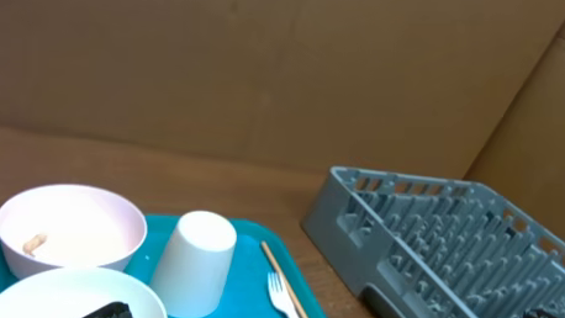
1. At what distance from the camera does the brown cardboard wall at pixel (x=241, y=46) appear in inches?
25.0in
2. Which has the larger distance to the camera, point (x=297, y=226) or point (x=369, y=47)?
point (x=369, y=47)
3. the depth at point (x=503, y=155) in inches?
38.6in
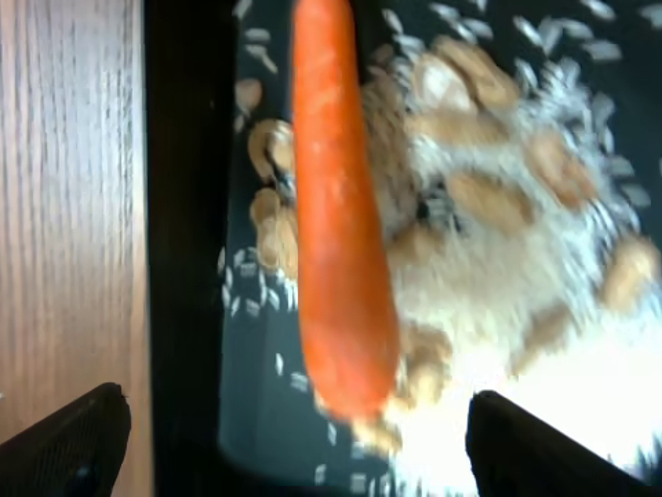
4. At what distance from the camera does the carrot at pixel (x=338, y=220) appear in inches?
5.0in
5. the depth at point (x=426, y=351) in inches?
6.3in
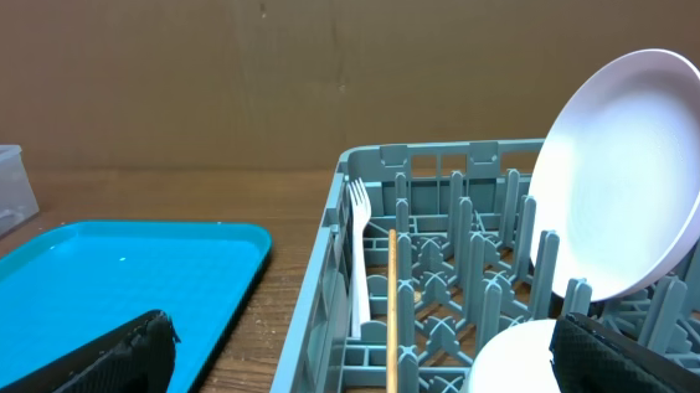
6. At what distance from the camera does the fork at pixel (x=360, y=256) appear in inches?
14.1in
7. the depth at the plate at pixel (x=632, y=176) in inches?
11.2in
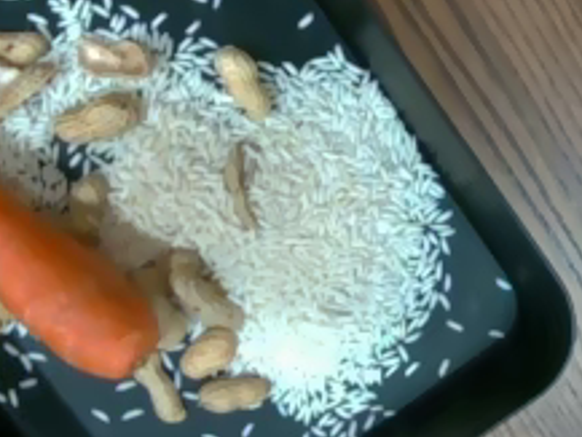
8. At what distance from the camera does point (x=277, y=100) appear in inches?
11.5in
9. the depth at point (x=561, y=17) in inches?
11.3in
